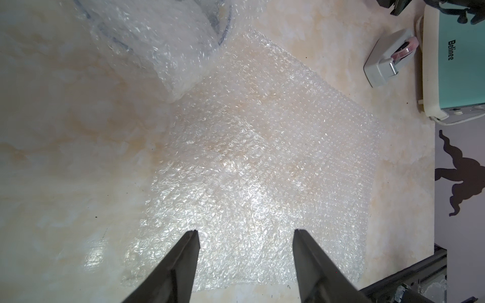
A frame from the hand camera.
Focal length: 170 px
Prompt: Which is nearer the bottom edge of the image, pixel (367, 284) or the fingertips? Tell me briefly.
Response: Pixel (367, 284) is closer to the bottom edge than the fingertips.

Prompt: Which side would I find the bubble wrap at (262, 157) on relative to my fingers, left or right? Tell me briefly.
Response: The answer is right.

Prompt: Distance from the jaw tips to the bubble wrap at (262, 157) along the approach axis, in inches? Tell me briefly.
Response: 5.4 in or so.

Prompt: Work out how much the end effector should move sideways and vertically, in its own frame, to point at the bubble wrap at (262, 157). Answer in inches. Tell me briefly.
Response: You'd move 1.0 in right and 1.1 in down.

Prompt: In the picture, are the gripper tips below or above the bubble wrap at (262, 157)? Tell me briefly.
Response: In the picture, the gripper tips are below the bubble wrap at (262, 157).

